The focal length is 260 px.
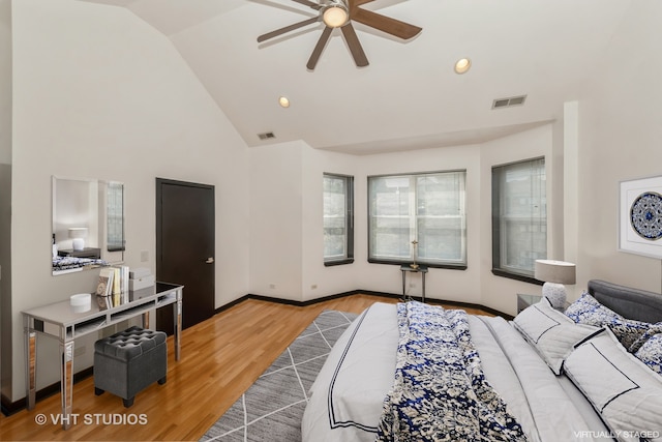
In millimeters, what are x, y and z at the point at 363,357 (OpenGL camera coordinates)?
(211, -883, -1707)

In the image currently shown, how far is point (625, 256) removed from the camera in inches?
87.0

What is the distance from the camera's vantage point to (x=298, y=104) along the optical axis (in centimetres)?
368

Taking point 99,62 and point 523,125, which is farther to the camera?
point 523,125

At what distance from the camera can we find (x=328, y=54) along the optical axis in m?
3.02

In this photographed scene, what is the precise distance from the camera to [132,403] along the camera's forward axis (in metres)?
2.07

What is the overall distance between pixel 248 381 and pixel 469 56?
3875 millimetres

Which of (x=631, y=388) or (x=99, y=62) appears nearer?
(x=631, y=388)

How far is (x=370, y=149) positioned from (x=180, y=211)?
3.05 meters

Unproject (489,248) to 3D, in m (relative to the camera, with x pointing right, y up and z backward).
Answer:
(2.41, -0.42, -4.01)

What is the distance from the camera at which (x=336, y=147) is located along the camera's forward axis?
438 cm

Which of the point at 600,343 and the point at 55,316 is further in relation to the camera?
the point at 55,316

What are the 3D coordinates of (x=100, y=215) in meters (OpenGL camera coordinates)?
(-2.30, 0.05, -2.63)

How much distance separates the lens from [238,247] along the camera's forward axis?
14.6 feet

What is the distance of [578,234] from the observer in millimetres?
2922

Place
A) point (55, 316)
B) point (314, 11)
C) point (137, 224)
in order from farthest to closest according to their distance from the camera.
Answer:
point (137, 224) > point (314, 11) > point (55, 316)

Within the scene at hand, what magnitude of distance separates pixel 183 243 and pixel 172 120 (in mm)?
1570

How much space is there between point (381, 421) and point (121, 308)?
220 centimetres

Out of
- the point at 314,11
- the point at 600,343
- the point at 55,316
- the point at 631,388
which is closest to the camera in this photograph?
the point at 631,388

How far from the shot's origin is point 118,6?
9.00 ft

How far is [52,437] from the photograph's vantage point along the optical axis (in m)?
1.80

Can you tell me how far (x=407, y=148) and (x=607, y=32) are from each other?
8.00 ft

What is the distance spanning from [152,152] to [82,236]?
116 centimetres
